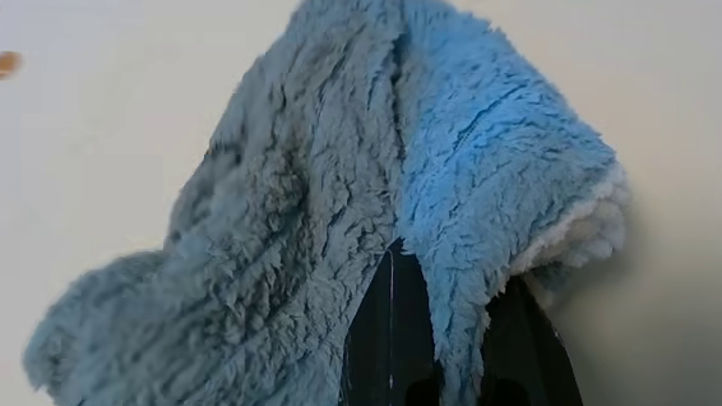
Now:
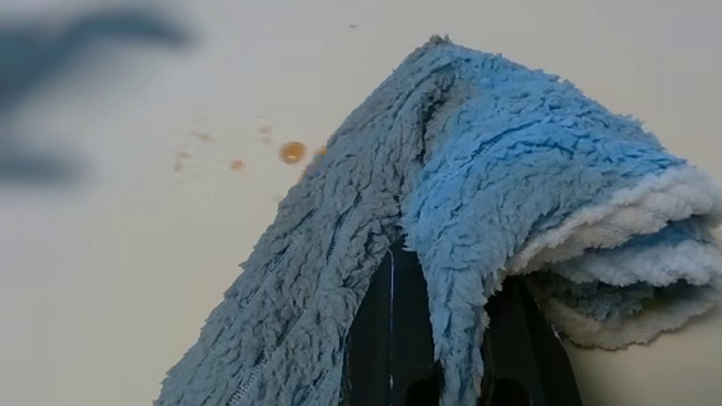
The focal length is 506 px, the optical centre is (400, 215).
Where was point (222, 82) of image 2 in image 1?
out of view
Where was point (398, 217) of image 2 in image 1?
moved
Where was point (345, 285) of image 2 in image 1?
moved
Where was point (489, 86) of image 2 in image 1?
moved
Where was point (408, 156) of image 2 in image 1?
moved
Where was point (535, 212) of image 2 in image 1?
moved
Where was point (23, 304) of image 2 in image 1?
out of view
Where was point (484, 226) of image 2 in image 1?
moved
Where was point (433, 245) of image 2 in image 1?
moved
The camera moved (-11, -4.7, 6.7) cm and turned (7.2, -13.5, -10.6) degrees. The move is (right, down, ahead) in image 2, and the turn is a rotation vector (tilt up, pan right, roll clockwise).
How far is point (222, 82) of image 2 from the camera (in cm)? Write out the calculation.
Match in image 1: out of view, so can't triangulate
Estimated depth ≈ 21.6 cm
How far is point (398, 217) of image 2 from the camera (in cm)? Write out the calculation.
Match in image 1: it moved, so can't triangulate
Estimated depth ≈ 11.6 cm
